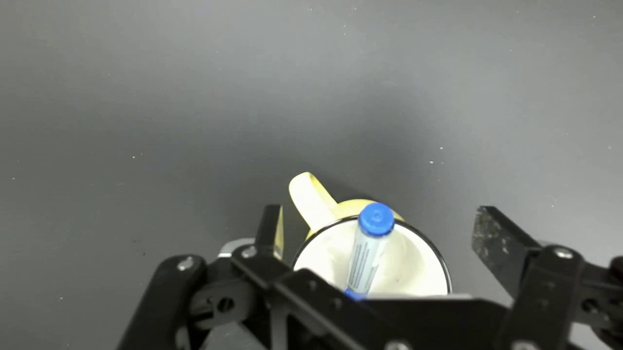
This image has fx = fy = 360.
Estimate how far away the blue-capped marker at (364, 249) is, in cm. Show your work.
Actual size ≈ 1.5 cm
Endpoints: (353, 246), (381, 255)
Apparent size = √((381 − 353)² + (255 − 246)²) = 29 px
Distance from the camera = focal length × actual size ÷ apparent size = 360 × 1.5 ÷ 29 = 18.6 cm
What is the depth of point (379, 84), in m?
0.28
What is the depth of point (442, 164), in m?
0.28
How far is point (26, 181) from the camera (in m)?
0.31
